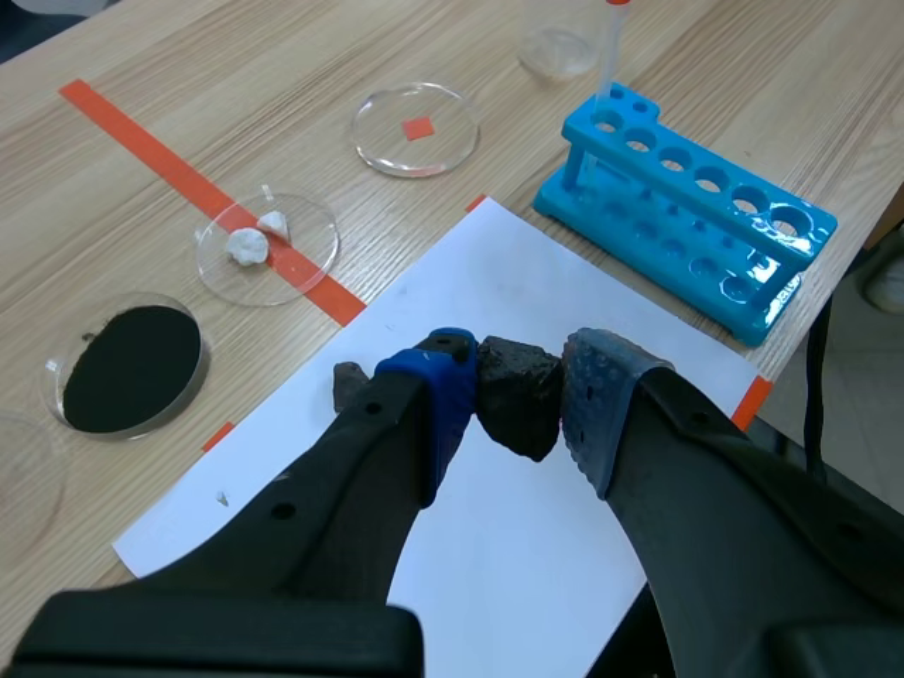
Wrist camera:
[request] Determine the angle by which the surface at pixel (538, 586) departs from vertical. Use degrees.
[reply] 89
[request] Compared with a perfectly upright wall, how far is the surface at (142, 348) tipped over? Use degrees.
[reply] 87
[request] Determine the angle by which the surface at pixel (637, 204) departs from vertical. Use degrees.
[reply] 88
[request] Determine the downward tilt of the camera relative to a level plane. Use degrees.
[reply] 62
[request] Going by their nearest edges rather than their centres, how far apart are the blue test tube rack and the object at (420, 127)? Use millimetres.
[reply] 98
